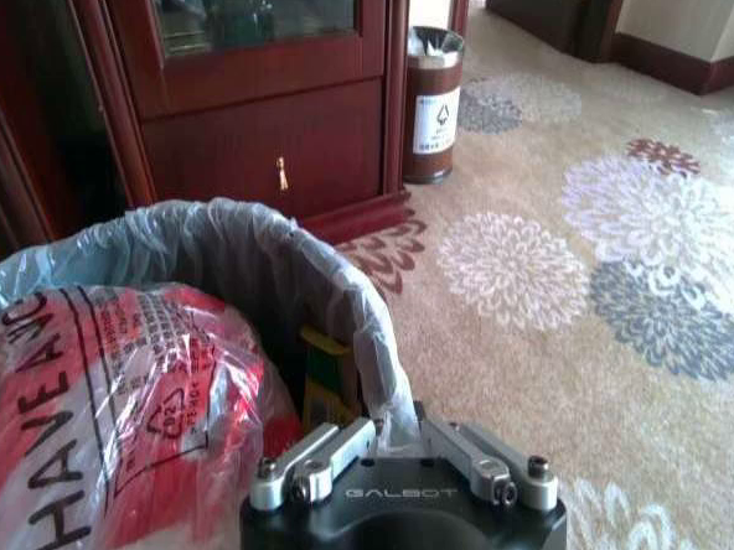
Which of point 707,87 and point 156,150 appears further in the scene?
point 707,87

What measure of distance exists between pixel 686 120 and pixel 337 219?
1334 mm

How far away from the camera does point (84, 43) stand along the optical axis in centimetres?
60.9

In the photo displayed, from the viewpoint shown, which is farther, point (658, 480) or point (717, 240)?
point (717, 240)

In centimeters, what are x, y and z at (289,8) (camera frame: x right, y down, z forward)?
(-14.2, -36.9, 74.5)

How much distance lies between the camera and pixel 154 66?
66.6cm

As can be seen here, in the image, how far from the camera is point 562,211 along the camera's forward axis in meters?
1.060

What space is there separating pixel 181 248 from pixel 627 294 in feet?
2.992

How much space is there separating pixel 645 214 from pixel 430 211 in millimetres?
562

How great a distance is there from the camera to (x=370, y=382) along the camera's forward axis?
0.171 m

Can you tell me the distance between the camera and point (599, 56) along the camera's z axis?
71.86 inches

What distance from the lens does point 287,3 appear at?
2.431 feet

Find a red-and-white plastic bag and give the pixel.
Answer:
(102, 410)

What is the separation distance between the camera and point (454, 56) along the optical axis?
1.017 metres

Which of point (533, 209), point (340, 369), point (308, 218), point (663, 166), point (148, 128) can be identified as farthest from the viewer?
point (663, 166)

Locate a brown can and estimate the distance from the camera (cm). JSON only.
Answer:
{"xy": [433, 102], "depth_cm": 103.4}

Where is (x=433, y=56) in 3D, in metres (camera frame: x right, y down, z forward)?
(0.163, -0.403, 0.994)

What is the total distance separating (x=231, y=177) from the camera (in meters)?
0.811

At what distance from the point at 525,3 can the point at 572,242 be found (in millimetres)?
1539
